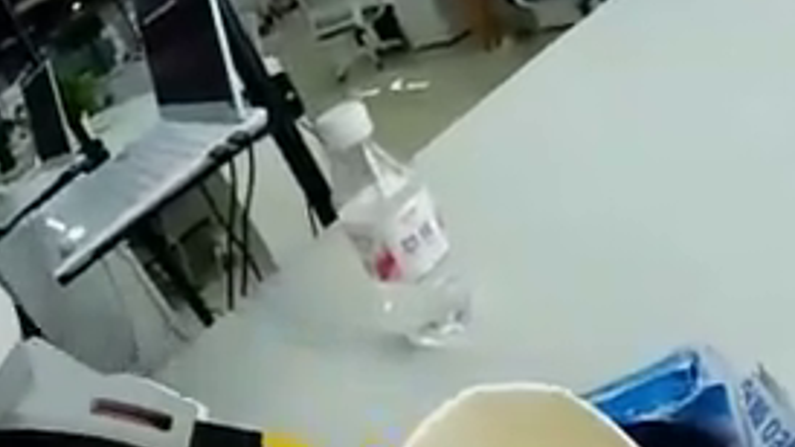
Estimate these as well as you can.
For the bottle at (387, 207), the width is 6 cm.
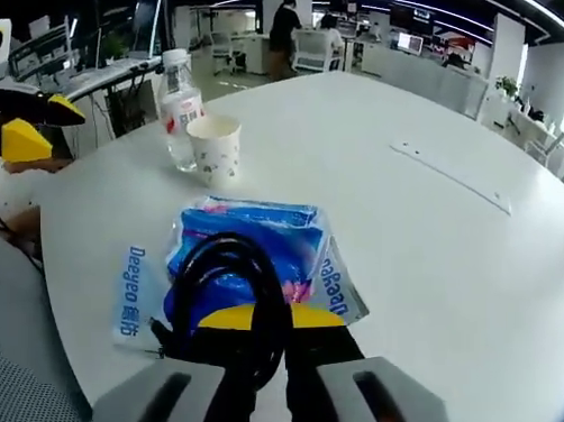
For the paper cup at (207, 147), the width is 5 cm.
